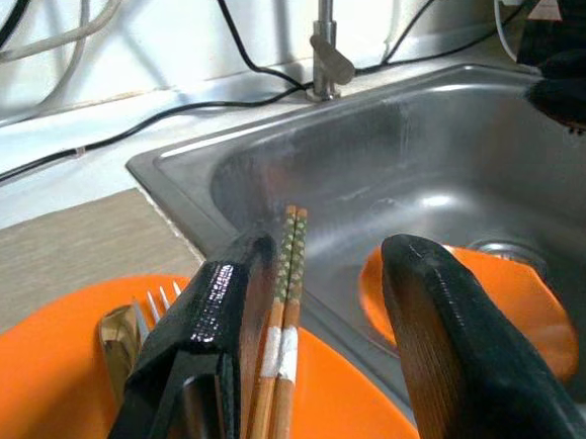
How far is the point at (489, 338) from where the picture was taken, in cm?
6.2
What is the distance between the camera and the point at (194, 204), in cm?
31.5
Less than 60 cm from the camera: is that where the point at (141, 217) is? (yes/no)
yes
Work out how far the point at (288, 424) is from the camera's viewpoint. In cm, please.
14.7
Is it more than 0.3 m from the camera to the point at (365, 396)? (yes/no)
no
